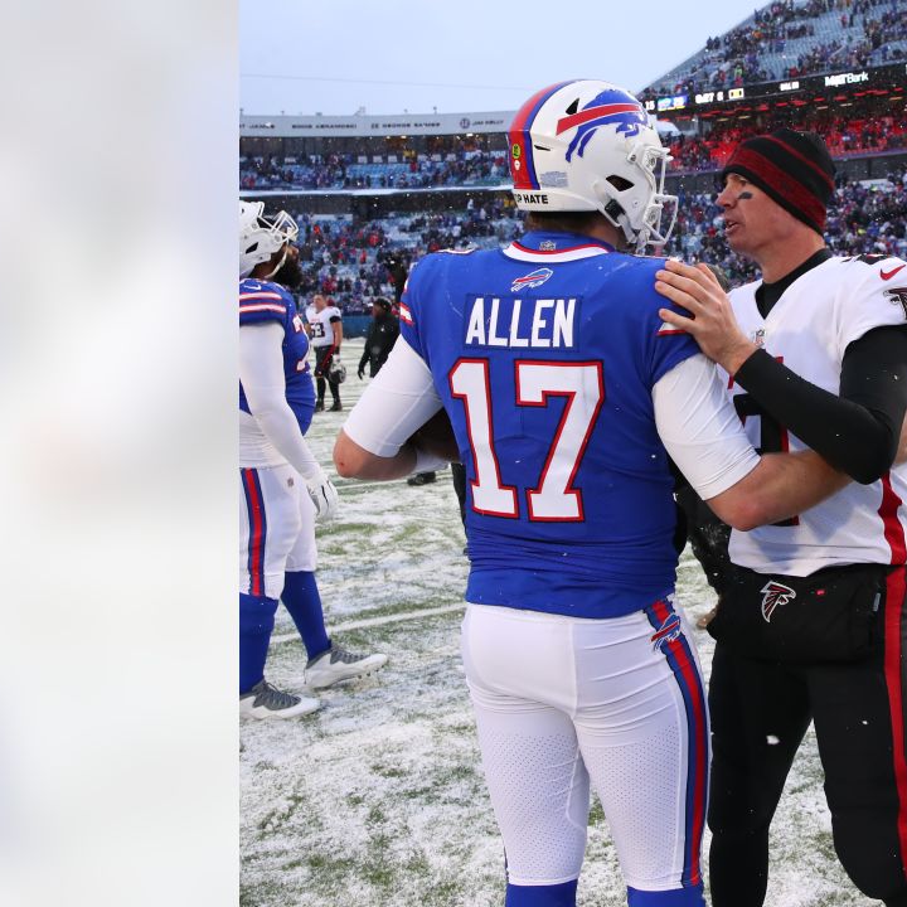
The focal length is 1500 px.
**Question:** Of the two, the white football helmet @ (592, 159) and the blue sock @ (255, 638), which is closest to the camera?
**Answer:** white football helmet

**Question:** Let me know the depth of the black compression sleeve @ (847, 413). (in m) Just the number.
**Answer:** 2.770

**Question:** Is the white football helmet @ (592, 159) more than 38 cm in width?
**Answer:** no

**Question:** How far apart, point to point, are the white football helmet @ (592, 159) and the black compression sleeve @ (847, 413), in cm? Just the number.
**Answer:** 67.2

